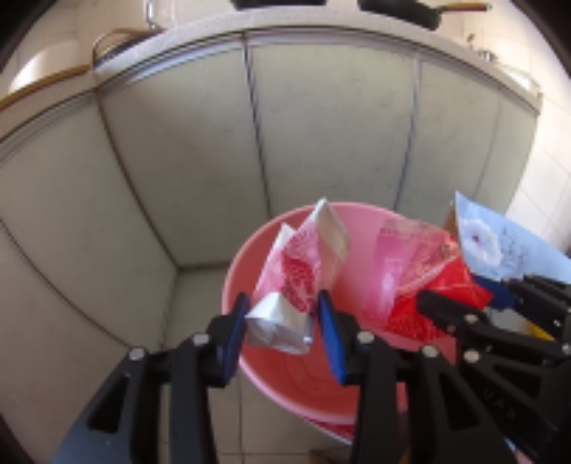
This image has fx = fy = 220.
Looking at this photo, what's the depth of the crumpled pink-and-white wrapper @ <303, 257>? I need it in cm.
12.2

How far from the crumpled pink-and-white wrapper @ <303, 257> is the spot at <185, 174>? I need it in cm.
50.5

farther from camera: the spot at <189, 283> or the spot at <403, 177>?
spot at <189, 283>

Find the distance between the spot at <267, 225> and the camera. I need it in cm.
23.2

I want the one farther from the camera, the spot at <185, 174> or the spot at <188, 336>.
spot at <188, 336>

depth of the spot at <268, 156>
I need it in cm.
50.3

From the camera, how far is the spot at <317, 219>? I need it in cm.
13.0

